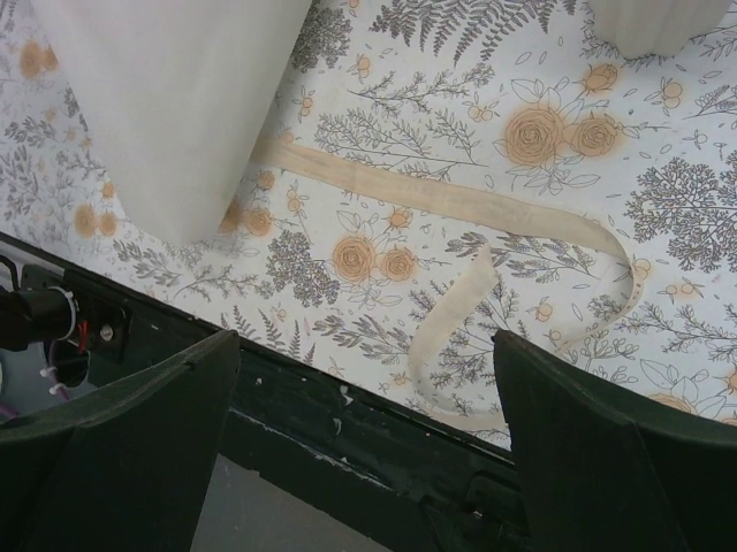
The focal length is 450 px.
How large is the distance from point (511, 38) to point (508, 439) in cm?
30.3

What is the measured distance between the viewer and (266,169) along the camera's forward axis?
1.390ft

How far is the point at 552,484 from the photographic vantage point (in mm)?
100

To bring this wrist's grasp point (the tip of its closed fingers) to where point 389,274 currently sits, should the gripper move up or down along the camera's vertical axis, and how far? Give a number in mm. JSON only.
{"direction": "up", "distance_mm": 25}

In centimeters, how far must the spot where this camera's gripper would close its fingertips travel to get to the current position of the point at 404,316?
23.1

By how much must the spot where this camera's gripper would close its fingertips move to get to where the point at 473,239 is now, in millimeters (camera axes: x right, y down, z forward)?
(83, -51, 202)

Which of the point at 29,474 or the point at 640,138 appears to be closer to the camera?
the point at 29,474

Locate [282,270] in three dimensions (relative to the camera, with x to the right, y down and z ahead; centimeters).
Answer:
(-8.1, -1.0, 42.4)

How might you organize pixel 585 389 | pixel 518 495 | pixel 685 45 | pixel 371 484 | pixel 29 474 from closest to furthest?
pixel 29 474, pixel 585 389, pixel 685 45, pixel 518 495, pixel 371 484

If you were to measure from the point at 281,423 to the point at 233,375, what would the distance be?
12.77 inches

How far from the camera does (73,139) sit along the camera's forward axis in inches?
21.02

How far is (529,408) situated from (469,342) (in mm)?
247

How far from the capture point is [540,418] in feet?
0.348

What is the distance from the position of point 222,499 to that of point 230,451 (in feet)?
0.190

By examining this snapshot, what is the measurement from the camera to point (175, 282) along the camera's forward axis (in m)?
0.481

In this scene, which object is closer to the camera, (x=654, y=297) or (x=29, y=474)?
(x=29, y=474)

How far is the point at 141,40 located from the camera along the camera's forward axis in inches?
13.15

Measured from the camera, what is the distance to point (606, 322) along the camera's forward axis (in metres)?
0.317

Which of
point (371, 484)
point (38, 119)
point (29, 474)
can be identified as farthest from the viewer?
point (38, 119)

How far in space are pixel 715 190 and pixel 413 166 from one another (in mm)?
205

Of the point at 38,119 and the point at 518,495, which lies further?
the point at 38,119

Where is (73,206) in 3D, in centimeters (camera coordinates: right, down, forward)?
(-35.8, -9.0, 54.2)

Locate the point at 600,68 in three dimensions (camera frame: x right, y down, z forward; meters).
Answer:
(0.159, -0.146, 0.308)

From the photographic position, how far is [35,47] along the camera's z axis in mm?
551

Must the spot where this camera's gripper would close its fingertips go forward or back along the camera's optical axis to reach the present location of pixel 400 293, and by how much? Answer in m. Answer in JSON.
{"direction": "forward", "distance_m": 0.229}

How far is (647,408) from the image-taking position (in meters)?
0.082

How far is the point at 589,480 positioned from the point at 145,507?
8.5cm
